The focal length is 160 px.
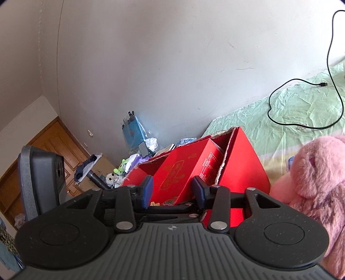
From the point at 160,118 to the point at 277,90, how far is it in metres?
0.62

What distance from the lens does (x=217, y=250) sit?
4.2 cm

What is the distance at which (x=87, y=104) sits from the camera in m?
1.28

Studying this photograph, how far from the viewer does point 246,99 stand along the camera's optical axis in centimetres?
56.0

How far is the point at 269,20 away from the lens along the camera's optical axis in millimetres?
325

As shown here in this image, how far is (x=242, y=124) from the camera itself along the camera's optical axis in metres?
0.48

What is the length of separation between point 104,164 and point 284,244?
4.516 feet

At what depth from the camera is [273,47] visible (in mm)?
378

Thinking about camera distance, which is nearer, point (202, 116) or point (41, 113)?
point (202, 116)

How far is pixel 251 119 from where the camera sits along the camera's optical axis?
461 mm

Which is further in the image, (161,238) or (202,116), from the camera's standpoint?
(202,116)

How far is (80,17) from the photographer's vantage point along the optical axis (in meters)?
0.64

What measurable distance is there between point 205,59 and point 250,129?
1.031ft

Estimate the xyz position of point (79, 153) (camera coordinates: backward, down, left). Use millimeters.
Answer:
(-2326, 230, 1549)

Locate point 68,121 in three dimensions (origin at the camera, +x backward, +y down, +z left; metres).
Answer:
(-1.956, -0.254, 1.518)

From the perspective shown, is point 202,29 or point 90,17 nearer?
point 202,29

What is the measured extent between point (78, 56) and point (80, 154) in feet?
6.12
